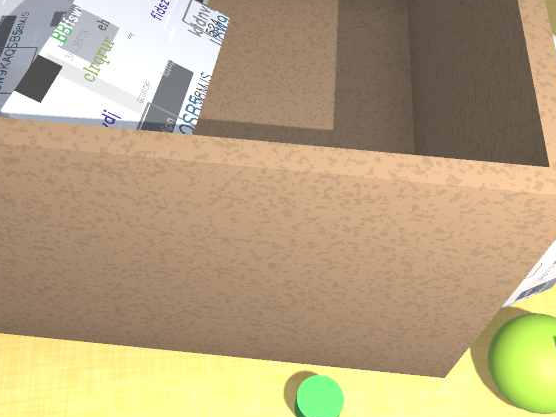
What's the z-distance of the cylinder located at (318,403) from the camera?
around 16.2 in
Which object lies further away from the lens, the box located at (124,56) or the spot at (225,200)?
the box located at (124,56)
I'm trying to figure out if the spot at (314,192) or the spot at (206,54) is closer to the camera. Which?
the spot at (314,192)
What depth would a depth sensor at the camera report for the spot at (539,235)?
around 11.4 in
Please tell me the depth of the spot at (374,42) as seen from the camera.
around 24.3 in
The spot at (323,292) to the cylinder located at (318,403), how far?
around 3.8 in
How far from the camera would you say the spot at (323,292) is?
around 13.9 in
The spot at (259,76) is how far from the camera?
around 23.1 in
